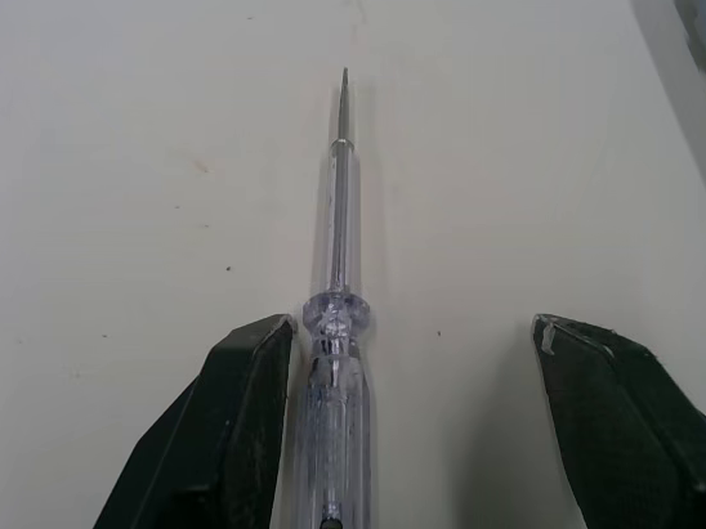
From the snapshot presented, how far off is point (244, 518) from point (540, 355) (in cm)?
6.1

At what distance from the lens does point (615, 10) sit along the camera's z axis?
142 millimetres

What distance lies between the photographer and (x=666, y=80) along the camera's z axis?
12.9cm

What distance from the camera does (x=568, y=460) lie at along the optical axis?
8.6 cm

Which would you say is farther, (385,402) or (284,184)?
(284,184)

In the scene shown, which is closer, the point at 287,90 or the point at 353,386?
the point at 353,386

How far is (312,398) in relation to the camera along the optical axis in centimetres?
9.9

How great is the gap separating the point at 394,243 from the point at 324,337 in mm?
26

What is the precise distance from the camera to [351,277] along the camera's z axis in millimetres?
108

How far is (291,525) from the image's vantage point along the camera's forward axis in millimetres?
92

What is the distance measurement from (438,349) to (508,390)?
0.61 inches

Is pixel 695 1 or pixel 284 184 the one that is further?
pixel 695 1

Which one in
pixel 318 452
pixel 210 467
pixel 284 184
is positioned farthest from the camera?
pixel 284 184

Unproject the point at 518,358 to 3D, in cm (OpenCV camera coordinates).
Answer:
(3.3, 1.9, 9.8)

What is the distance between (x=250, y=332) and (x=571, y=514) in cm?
6.6

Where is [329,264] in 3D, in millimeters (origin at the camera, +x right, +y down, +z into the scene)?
(-5, 0, 110)

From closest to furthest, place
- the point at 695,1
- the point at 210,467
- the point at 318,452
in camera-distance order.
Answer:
the point at 210,467
the point at 318,452
the point at 695,1

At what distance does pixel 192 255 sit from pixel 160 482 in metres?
0.06

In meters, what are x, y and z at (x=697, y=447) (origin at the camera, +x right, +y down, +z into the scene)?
(0.042, 0.022, 0.059)

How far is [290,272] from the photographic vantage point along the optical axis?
109mm

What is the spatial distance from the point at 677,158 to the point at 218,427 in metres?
0.12

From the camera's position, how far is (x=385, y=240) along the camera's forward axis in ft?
0.36

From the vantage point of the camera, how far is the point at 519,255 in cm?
10.8
